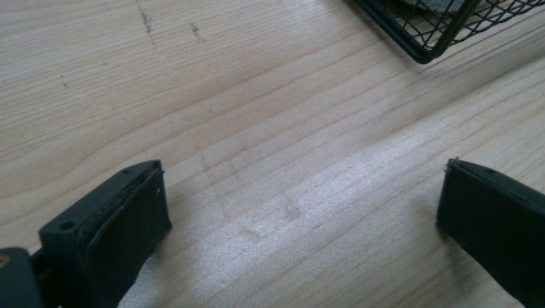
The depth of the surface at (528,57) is 13.0 centimetres.
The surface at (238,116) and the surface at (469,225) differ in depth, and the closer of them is the surface at (469,225).
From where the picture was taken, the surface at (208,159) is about 10.8 centimetres away.
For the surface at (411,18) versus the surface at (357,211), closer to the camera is the surface at (357,211).
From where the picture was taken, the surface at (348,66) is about 12.9 centimetres away.
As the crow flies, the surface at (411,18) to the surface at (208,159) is 12.4 centimetres.
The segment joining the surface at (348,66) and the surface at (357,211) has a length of 6.8 centimetres.
